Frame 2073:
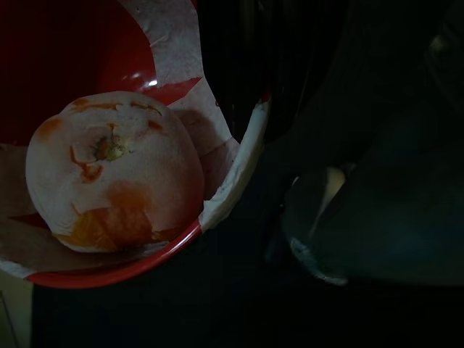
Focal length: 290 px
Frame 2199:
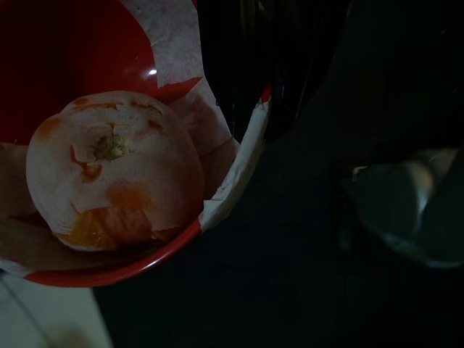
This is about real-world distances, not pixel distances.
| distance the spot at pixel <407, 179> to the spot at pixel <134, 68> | 26.1 centimeters |
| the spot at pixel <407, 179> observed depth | 28.1 centimeters |
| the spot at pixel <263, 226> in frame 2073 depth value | 61.8 centimeters |
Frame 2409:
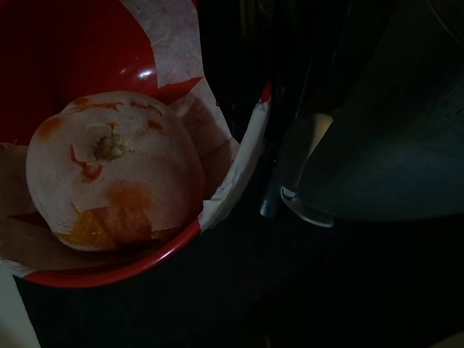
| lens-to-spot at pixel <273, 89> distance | 7.2 centimeters |
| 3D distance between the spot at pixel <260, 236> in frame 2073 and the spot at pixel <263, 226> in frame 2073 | 2.2 centimeters |
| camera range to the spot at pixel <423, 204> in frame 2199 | 26.2 centimeters |
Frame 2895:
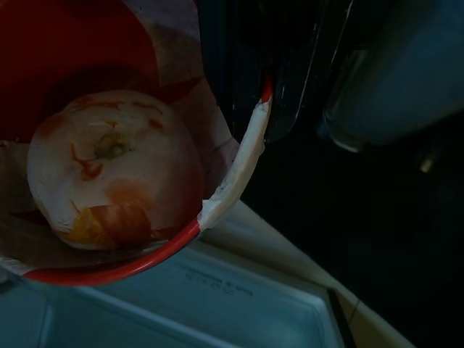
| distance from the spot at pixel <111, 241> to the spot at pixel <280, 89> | 7.3 centimeters |
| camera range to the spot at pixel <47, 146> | 10.4 centimeters |
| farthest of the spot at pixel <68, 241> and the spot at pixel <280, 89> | the spot at pixel <68, 241> |
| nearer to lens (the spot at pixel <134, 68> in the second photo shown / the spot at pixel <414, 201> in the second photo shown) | the spot at pixel <134, 68> in the second photo shown |
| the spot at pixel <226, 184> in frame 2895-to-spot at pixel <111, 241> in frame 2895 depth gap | 2.7 centimeters |
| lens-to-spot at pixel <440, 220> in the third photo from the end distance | 24.7 centimeters |
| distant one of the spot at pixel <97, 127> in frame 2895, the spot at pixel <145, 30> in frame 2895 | the spot at pixel <145, 30> in frame 2895 |
